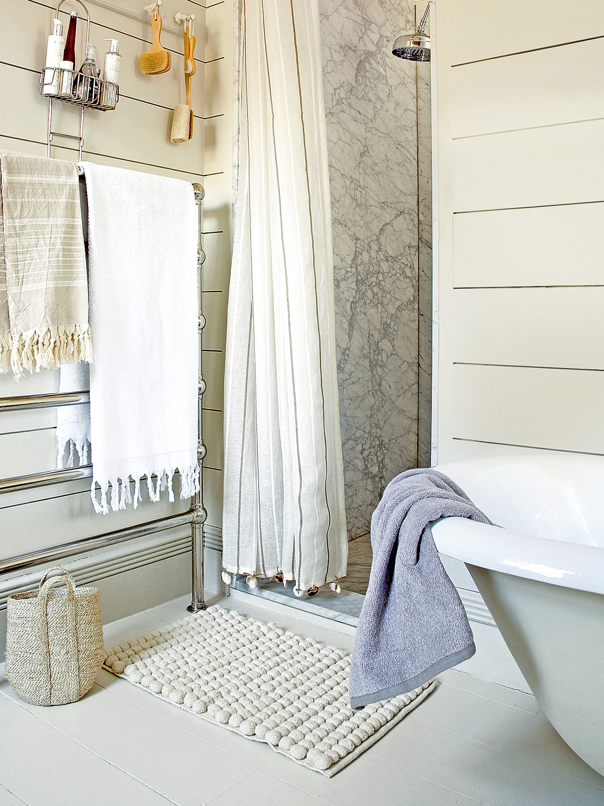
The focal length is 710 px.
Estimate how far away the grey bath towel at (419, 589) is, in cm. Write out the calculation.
Edge pixels: (432, 468), (399, 694)
Real span parallel to the image plane: about 34.4 cm
Apparent span = sqrt((432 - 399)^2 + (694 - 468)^2) = 228 px
Distance from the camera = focal length * real span / apparent span = 710 * 34.4 / 228 = 107.1 cm
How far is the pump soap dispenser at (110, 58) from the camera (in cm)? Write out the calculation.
Edge pixels: (113, 38), (111, 82)
Real span parallel to the image plane: about 11.5 cm
Apparent span = sqrt((113 - 111)^2 + (82 - 38)^2) = 44 px
Distance from the camera = focal length * real span / apparent span = 710 * 11.5 / 44 = 185.6 cm
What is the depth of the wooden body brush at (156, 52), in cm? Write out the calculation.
Edge pixels: (157, 12), (157, 74)
Real span parallel to the image plane: about 17.8 cm
Apparent span = 74 - 12 = 62 px
Distance from the camera = focal length * real span / apparent span = 710 * 17.8 / 62 = 203.8 cm
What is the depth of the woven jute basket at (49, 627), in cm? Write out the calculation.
Edge pixels: (54, 567), (54, 704)
Real span parallel to the image plane: about 30.6 cm
Apparent span = 704 - 567 = 137 px
Distance from the camera = focal length * real span / apparent span = 710 * 30.6 / 137 = 158.6 cm
